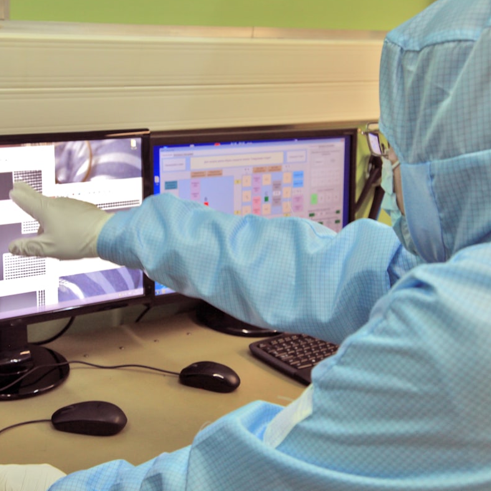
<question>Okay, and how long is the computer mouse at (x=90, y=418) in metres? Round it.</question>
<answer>0.1 m.</answer>
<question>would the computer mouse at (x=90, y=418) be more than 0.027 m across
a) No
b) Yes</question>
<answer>b)</answer>
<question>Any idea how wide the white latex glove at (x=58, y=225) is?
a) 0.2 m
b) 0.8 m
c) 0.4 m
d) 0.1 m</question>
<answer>d)</answer>
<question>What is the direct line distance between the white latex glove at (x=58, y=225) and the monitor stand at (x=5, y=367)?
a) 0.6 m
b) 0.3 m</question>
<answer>b)</answer>
